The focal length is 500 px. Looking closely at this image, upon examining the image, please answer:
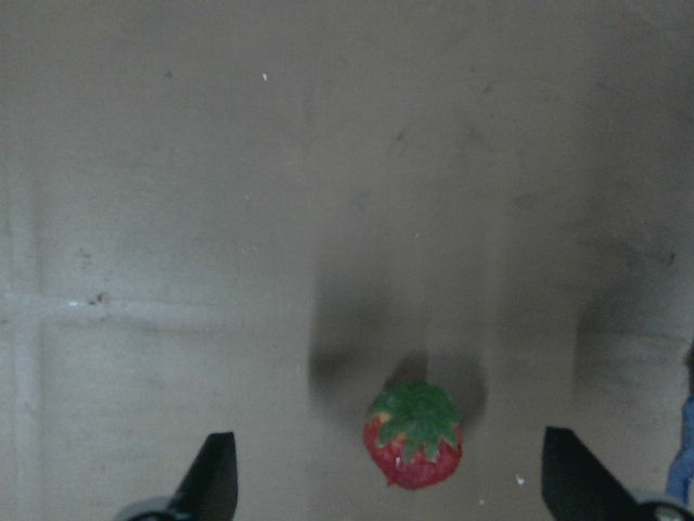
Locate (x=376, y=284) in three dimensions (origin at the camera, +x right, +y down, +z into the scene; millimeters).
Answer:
(9, 8, 167)

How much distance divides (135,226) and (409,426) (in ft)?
0.351

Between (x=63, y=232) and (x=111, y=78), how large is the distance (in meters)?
0.052

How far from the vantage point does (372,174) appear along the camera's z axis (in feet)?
0.530

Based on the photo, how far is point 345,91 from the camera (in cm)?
15.8

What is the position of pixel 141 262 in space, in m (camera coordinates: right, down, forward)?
(-0.068, 0.000, 0.165)

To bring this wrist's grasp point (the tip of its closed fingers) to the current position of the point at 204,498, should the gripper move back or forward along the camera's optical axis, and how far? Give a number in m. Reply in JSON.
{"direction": "back", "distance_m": 0.045}

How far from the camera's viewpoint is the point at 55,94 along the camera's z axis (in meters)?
0.157

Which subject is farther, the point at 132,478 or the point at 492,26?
the point at 132,478

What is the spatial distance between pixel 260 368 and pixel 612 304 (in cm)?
12.0

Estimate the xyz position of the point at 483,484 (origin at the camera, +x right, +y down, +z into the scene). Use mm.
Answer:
(48, 79, 178)

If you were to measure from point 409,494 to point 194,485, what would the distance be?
9.0 centimetres

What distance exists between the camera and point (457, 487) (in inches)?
7.01

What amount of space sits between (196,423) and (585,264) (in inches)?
5.58

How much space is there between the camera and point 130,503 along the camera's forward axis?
0.178 m

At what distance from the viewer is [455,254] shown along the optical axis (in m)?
0.165

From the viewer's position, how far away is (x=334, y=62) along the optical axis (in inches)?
6.15

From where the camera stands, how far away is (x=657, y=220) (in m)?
0.164

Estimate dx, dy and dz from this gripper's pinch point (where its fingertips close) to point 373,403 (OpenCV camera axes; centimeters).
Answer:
(-0.4, -1.3, 0.0)

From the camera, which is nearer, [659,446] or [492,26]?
[492,26]

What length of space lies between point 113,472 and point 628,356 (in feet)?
0.599

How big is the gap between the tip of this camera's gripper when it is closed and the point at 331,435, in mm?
23

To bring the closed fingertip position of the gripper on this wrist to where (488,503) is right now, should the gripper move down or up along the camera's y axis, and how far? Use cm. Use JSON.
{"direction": "down", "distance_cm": 2.8}

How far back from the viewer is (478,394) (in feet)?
0.567
